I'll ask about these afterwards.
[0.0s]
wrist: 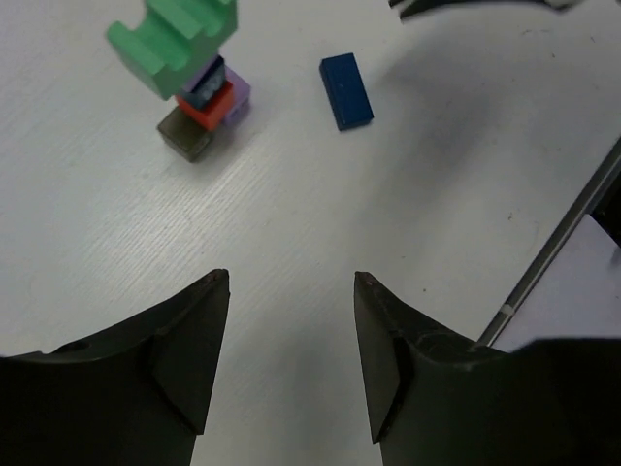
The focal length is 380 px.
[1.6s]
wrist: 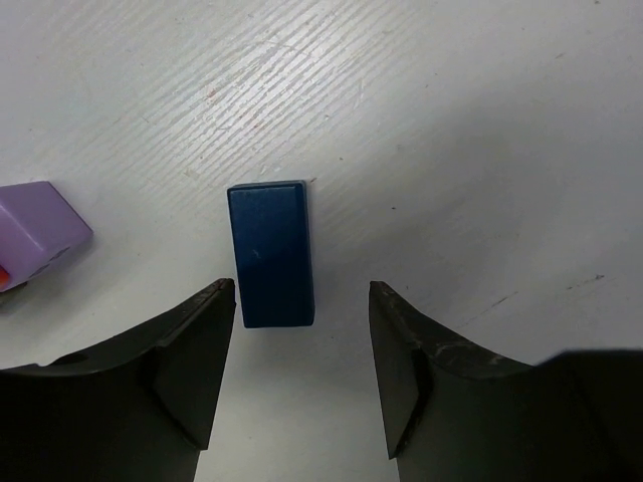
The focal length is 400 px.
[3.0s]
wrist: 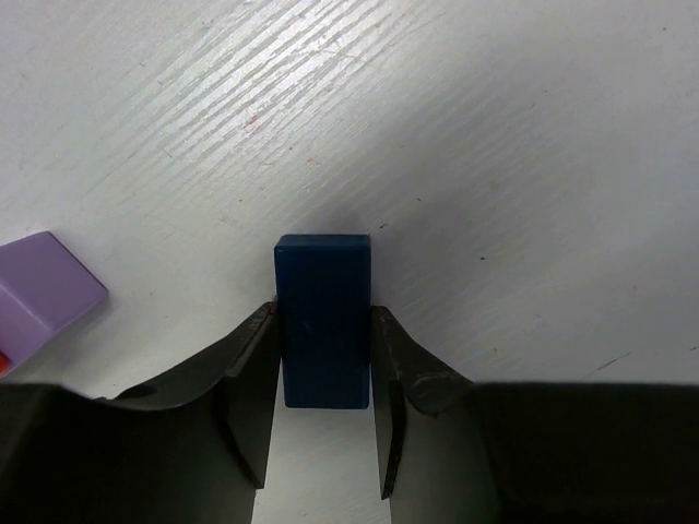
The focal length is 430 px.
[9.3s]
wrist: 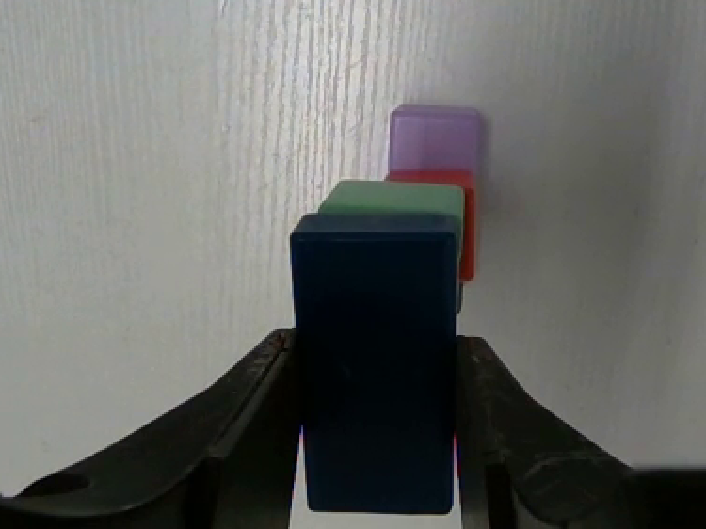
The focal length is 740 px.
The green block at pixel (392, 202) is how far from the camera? approximately 15.6 centimeters
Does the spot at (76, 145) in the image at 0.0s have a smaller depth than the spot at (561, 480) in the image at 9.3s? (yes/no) no
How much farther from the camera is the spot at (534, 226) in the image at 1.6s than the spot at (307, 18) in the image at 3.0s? 4.2 centimeters
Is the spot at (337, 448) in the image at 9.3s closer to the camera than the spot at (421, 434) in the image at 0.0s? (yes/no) no
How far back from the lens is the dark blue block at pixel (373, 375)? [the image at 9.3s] approximately 14.5 centimeters
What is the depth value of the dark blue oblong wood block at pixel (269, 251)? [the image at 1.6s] approximately 15.7 centimeters
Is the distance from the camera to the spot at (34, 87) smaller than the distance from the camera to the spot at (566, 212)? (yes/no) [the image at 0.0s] yes
